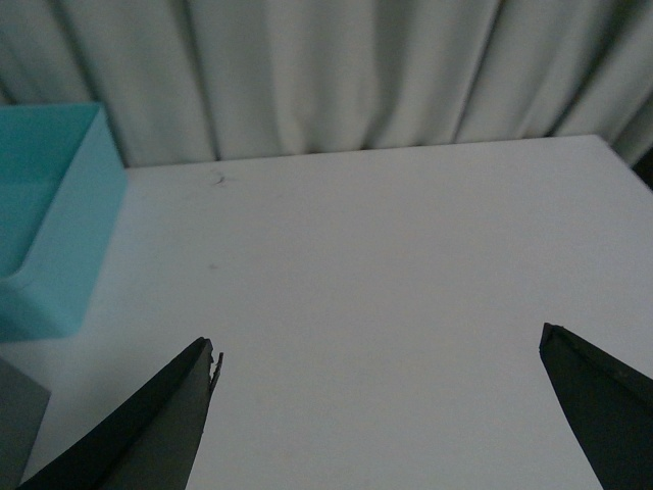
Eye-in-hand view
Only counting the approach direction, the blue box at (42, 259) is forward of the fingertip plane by 19.5 cm.
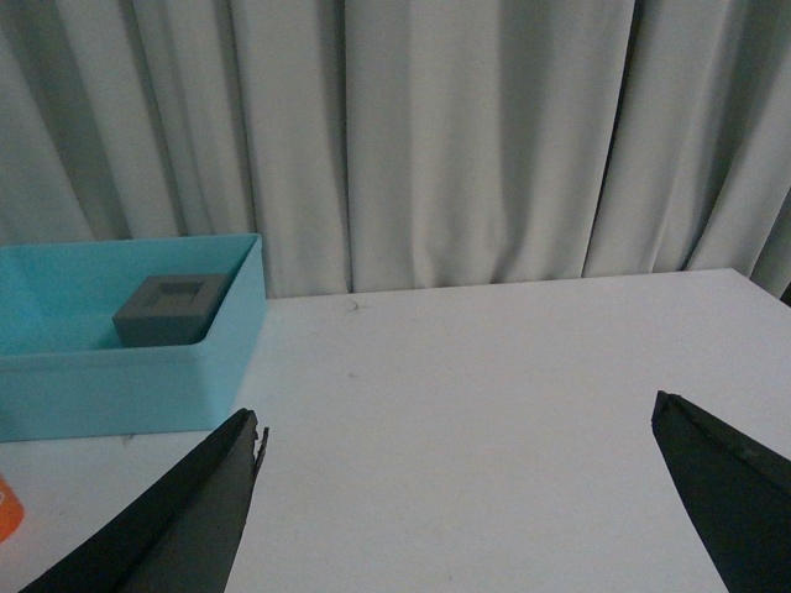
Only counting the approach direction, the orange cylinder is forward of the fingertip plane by 16.7 cm.
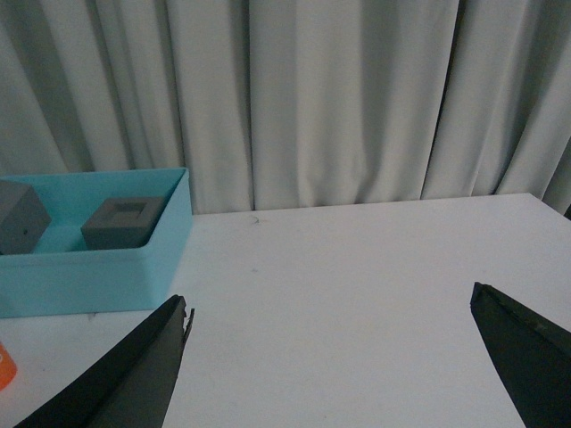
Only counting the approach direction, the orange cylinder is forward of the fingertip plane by 16.5 cm.
